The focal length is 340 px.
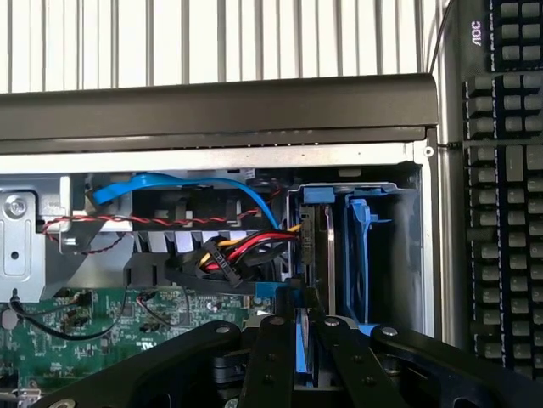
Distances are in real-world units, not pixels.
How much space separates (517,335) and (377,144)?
0.247m

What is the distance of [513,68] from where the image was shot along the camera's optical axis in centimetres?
29.6

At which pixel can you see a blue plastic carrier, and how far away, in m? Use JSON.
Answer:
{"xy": [361, 255], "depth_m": 0.206}

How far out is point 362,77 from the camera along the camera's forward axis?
170 millimetres

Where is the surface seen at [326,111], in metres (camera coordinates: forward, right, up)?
(0.167, 0.027, 0.048)

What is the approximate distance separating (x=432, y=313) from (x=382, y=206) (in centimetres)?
7.4

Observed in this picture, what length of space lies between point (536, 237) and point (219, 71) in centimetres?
34.2

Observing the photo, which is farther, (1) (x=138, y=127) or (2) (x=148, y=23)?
(2) (x=148, y=23)

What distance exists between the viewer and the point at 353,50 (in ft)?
1.131

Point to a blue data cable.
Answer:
(182, 183)

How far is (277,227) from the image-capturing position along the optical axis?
0.748 feet

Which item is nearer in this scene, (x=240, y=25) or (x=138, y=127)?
(x=138, y=127)

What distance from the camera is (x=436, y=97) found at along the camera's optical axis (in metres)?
0.163

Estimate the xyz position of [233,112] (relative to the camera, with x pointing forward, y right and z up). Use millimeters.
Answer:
(170, -19, 48)

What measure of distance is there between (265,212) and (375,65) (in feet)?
0.716

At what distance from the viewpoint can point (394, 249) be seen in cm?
21.8

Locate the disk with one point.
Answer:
(299,344)

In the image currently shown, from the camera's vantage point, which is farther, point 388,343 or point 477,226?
point 477,226

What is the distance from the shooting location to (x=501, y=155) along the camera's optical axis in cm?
29.3

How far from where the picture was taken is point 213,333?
0.335 feet
